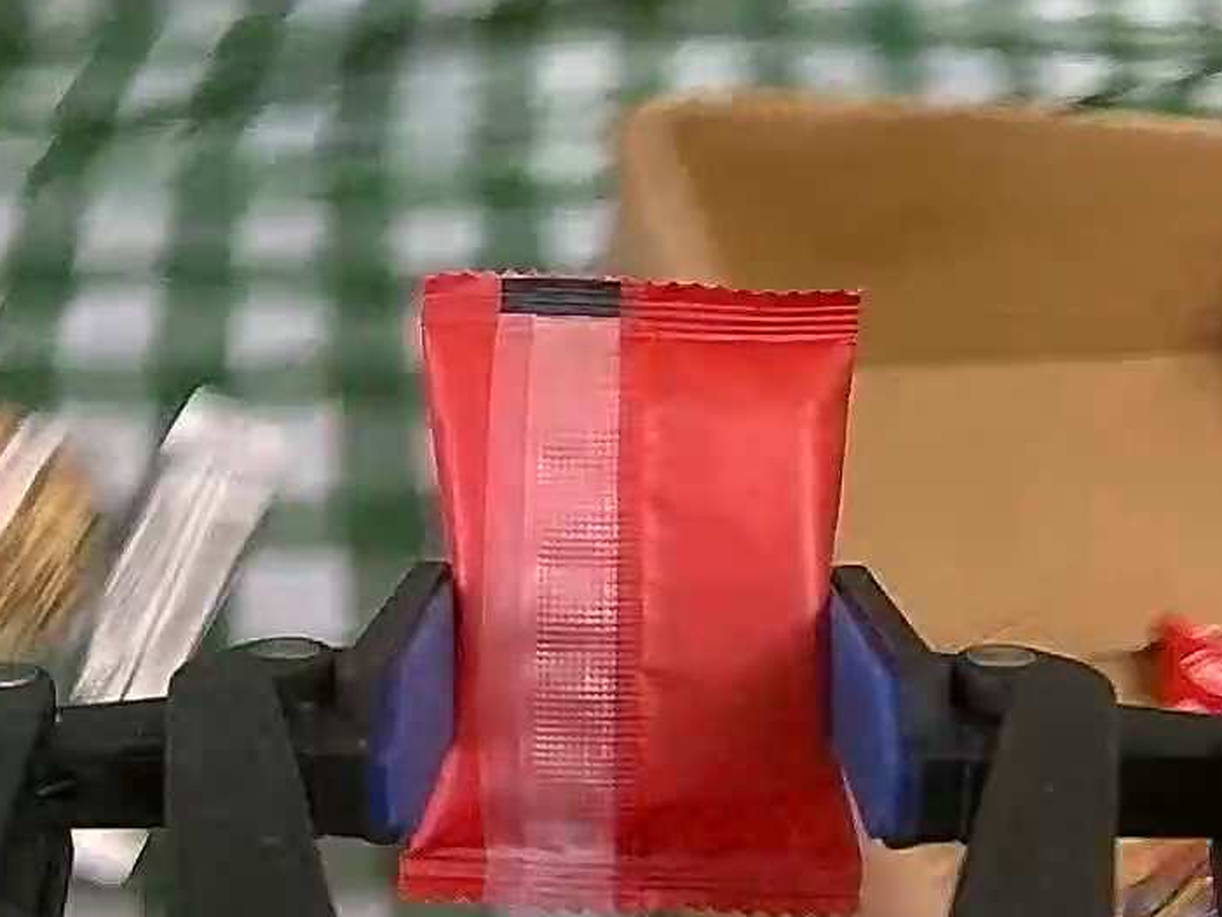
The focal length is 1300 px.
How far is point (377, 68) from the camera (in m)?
0.553
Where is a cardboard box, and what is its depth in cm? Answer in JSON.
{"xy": [1165, 365], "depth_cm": 48.4}
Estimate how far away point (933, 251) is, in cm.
43.0
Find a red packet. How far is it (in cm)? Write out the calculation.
Pixel: (633, 443)
Edges: (628, 911), (652, 282)
Size in the image = sqrt((652 - 628)^2 + (911 - 282)^2) = 629 px
True size ≈ 7.1 cm
Depth = focal length * true size / size in the image = 1300 * 7.1 / 629 = 14.7 cm
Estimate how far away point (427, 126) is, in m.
0.555
